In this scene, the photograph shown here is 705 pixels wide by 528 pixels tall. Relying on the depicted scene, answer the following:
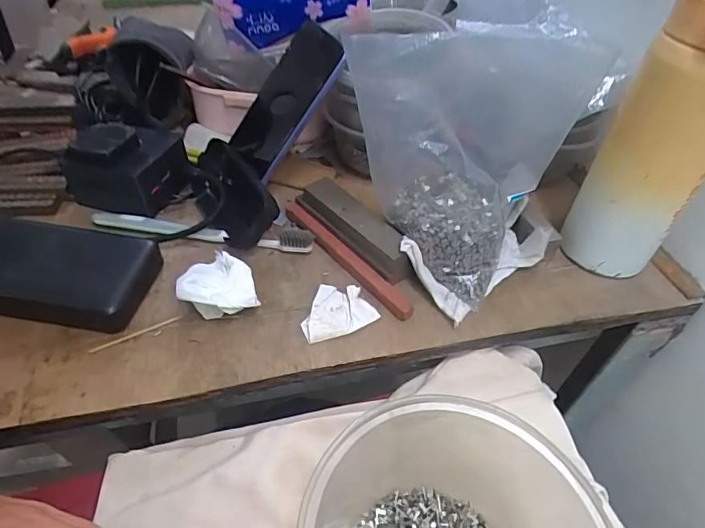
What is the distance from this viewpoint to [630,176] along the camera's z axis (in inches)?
12.69

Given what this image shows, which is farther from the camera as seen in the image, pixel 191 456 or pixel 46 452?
pixel 46 452

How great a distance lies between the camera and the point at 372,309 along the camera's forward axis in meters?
0.338

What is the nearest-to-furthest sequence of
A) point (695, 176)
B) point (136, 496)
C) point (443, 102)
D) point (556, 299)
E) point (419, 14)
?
point (136, 496), point (695, 176), point (556, 299), point (443, 102), point (419, 14)

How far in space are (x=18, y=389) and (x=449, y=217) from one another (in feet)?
1.002

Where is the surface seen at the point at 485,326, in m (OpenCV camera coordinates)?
(0.097, 0.045, 0.339)

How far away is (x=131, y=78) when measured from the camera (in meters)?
0.449

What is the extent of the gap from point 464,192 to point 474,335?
13.9cm

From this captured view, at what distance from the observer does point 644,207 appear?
0.331m

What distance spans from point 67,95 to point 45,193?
145 millimetres

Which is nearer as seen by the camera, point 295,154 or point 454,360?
point 454,360

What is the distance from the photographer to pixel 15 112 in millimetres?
471

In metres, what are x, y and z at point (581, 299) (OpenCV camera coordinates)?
(0.177, 0.028, 0.360)

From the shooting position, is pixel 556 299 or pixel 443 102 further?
pixel 443 102

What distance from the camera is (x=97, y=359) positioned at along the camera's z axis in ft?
1.000

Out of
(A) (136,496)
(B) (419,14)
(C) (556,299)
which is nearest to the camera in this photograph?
(A) (136,496)

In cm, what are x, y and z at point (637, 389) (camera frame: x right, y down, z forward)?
(27.1, 12.0, 44.4)

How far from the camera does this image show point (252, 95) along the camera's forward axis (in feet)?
1.432

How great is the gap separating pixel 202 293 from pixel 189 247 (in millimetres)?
80

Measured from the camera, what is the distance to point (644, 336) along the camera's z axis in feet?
1.258

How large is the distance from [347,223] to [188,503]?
0.220 meters

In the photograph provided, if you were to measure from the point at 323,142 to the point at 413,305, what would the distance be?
0.226 metres

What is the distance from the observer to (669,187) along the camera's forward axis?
0.317m
